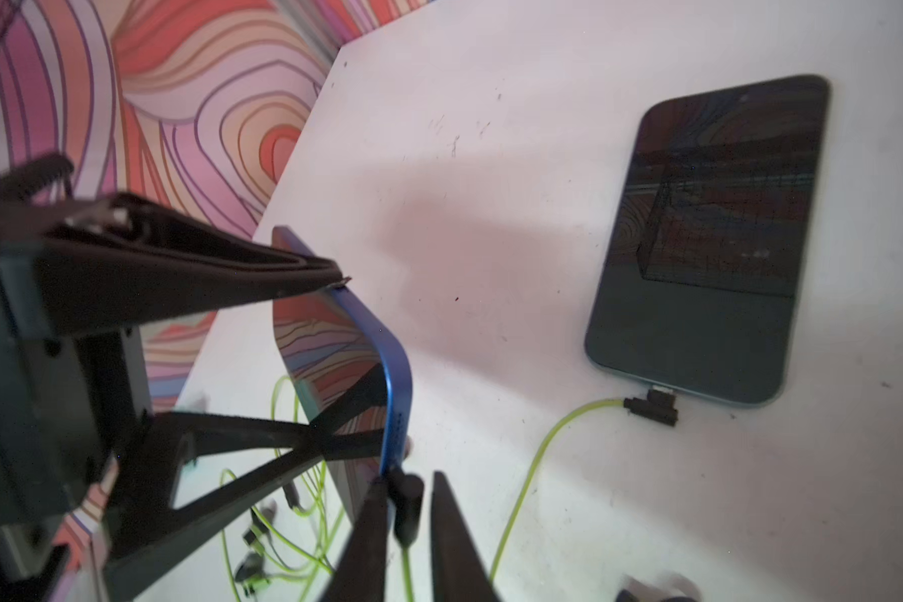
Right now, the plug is 0.5 centimeters from the gripper tips.
